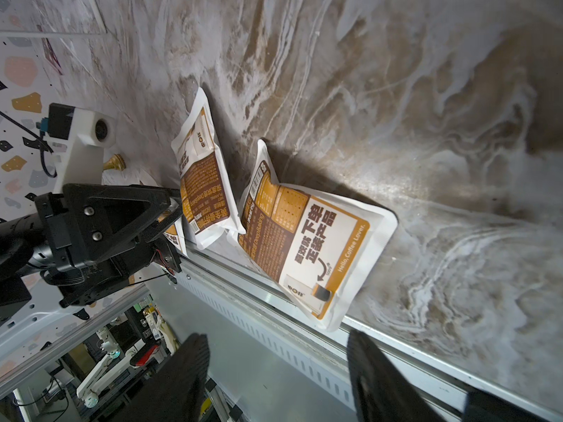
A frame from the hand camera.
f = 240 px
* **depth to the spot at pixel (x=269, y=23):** 138 millimeters
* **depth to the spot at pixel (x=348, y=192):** 151 millimeters
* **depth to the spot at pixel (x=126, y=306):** 736 millimeters
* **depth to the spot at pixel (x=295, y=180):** 175 millimeters
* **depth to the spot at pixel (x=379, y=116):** 121 millimeters
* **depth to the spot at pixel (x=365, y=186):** 142 millimeters
